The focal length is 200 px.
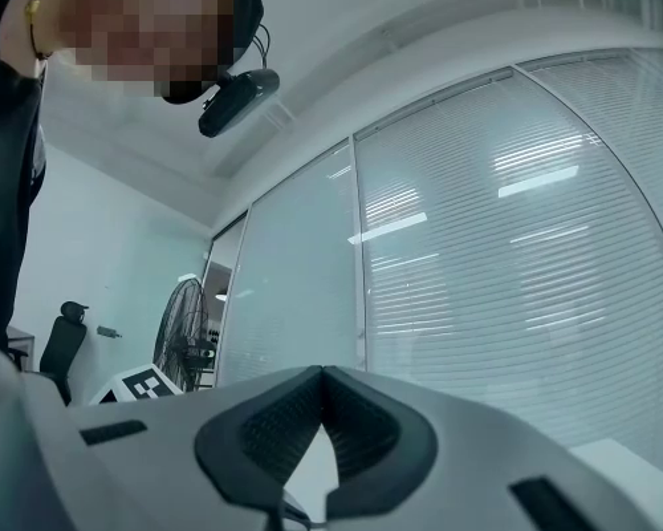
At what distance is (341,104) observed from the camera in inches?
53.38

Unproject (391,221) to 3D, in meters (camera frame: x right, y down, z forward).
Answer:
(0.238, -0.175, 0.768)

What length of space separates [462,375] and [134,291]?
90.08 inches

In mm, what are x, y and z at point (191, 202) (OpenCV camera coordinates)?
(-1652, -759, 2015)

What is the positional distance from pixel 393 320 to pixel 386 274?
166mm

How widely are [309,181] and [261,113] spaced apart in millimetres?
1266

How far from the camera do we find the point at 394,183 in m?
0.82

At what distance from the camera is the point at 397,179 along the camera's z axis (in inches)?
32.24

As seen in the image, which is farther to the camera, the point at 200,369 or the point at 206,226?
the point at 206,226

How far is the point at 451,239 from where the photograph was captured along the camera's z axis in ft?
1.97

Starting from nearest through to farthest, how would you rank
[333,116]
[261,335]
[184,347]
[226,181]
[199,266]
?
[184,347] < [261,335] < [333,116] < [199,266] < [226,181]

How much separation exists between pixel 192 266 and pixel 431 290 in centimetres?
214.6

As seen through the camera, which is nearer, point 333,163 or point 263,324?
point 263,324

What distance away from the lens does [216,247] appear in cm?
196.5

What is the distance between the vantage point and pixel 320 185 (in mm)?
1130

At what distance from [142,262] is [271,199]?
1395mm

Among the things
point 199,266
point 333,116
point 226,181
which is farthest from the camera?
point 226,181

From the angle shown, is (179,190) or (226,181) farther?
(226,181)

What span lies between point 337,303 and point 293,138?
5.202ft

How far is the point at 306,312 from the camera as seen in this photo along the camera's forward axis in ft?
2.80

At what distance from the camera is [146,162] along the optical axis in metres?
1.64

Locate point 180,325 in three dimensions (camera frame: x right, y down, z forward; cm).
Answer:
(-72.6, 29.3, 80.1)

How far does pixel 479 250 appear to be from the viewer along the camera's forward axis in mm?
531
